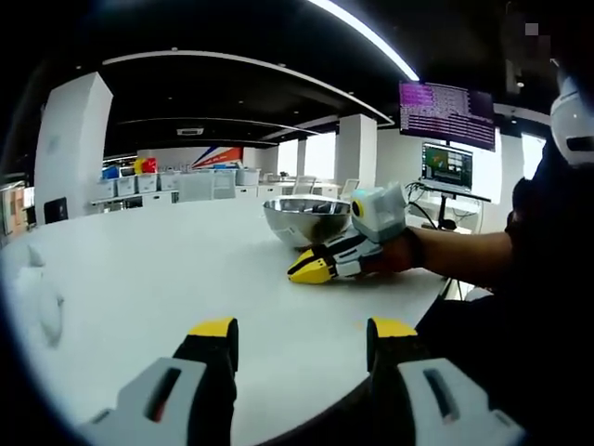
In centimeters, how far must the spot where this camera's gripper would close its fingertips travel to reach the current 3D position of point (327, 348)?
7.7

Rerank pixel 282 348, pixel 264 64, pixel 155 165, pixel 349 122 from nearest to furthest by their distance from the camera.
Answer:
pixel 282 348 < pixel 155 165 < pixel 264 64 < pixel 349 122

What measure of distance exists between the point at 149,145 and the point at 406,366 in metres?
8.204

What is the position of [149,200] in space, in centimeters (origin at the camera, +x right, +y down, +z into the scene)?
(-186.5, -31.9, 181.3)

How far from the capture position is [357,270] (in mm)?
261

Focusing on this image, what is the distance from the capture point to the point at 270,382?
0.118 m

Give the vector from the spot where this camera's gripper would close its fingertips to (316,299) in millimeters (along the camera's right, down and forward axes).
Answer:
(18, 43, 116)

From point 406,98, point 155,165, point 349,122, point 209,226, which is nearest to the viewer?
point 209,226

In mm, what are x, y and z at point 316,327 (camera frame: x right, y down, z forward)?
(12, 107, 188)

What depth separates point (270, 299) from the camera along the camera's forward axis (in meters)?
0.234

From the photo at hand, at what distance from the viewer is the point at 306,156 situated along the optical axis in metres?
5.887

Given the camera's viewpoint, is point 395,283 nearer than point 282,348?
No

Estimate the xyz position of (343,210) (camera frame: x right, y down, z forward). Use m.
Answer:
(0.090, -0.037, 0.440)

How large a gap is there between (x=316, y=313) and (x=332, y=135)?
228.43 inches

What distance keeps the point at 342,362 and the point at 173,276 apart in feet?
0.883

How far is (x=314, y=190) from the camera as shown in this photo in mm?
3365

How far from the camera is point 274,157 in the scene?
6.485 meters

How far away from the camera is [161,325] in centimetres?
15.2

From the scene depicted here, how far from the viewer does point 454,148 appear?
813 mm

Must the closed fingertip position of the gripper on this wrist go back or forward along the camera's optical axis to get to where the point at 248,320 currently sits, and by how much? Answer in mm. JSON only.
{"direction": "forward", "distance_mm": 67}

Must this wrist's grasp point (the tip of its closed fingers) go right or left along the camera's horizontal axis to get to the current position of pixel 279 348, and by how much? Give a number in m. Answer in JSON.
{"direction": "left", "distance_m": 0.020}

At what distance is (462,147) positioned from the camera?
79.8cm

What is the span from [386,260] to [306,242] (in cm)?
14.1

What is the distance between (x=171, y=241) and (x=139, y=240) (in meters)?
0.109

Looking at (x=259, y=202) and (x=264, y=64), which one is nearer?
(x=259, y=202)

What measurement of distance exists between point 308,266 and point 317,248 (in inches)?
1.62

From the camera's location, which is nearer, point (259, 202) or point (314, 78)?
point (259, 202)
